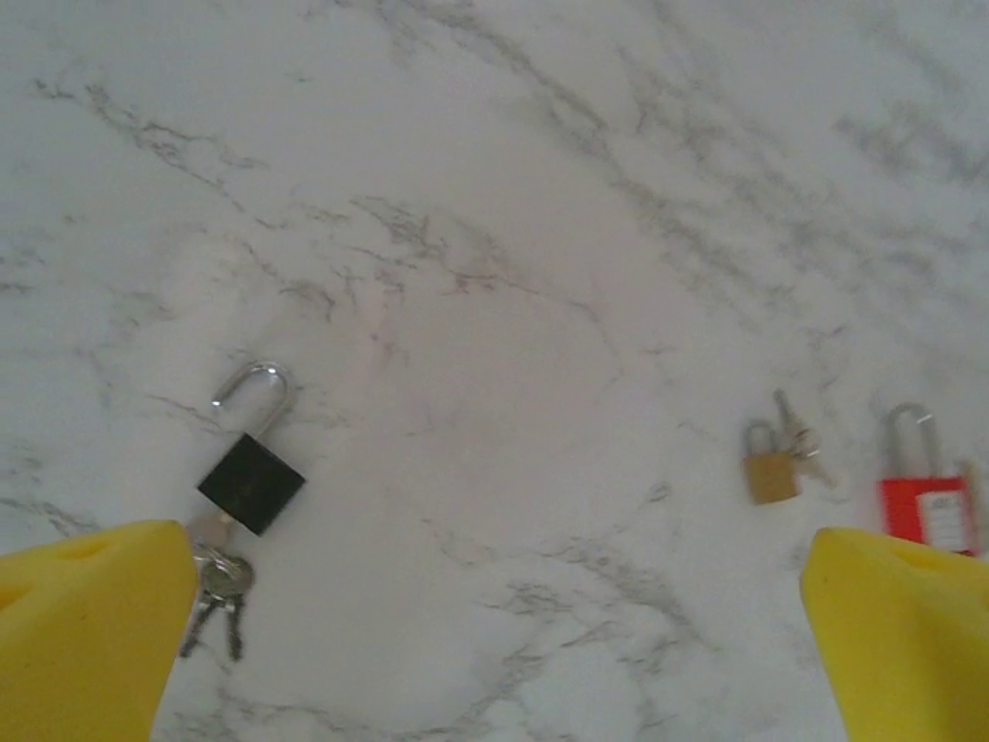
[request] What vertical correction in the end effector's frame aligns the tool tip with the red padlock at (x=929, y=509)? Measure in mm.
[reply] down: 146 millimeters
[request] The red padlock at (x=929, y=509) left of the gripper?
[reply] no
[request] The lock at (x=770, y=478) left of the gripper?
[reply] no
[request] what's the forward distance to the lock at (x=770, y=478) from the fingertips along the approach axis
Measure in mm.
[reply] 171 millimeters
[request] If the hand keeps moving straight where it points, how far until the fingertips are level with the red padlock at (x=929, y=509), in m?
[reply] 0.173 meters
